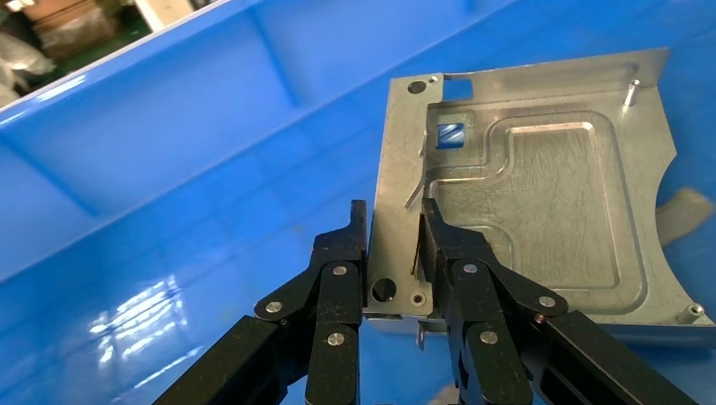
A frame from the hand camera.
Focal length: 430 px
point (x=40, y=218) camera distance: 11.3 inches
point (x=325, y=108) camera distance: 12.8 inches
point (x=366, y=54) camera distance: 12.5 inches
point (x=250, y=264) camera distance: 10.0 inches
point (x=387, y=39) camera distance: 12.5 inches
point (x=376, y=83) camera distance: 12.9 inches
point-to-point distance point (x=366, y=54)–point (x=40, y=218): 9.9 inches
